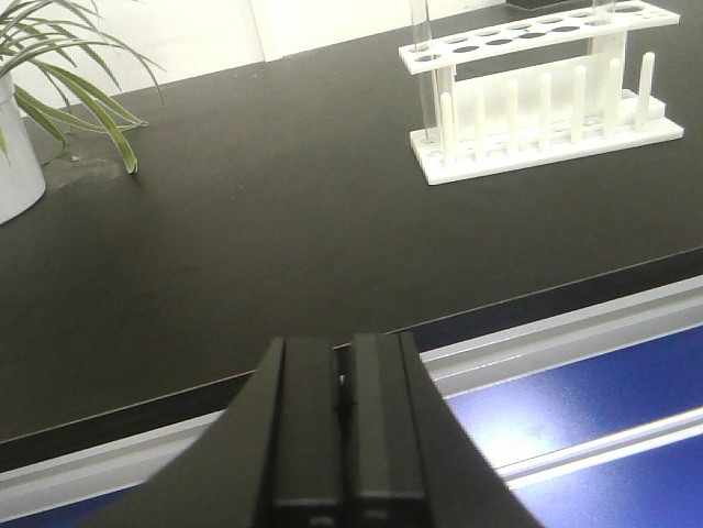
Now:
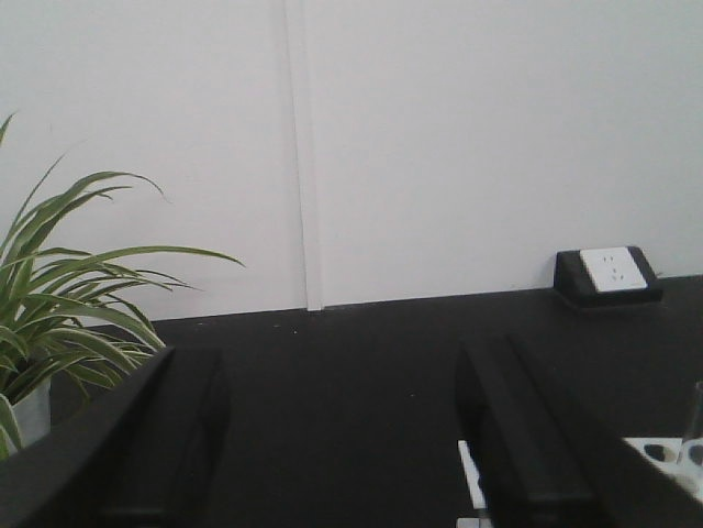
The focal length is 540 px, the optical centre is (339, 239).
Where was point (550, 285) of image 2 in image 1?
[503, 1]
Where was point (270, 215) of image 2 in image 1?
out of view
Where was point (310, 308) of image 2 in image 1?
[268, 59]
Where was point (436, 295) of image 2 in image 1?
[391, 28]
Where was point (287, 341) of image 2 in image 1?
[248, 82]
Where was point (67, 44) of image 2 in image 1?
out of view
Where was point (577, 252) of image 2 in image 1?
out of view
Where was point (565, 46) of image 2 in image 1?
out of view
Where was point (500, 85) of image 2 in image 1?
out of view
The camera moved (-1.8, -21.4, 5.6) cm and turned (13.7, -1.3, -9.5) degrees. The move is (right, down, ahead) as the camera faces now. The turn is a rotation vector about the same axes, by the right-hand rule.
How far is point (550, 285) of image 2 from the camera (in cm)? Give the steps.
Same point in image 1: (503, 1)
Lens distortion: small
Corrected for the turn = (503, 1) rotated by (-13.7, 1.3, 9.5) degrees = (530, 170)
Parallax in y = 170 - 285 = -115 px
Pixels from centre = 170 - 239 = -69 px
Depth = (focal length * move down - pixels from centre * move ahead) / parallax = (540 * (-21.4) - (-69) * 5.6) / (-115) = (-11556 - (-386.4)) / (-115) = -11169.6 / (-115) = 97.1 cm
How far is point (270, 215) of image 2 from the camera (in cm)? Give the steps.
Same point in image 1: out of view, so can't triangulate
Estimated depth ≈ 88.0 cm
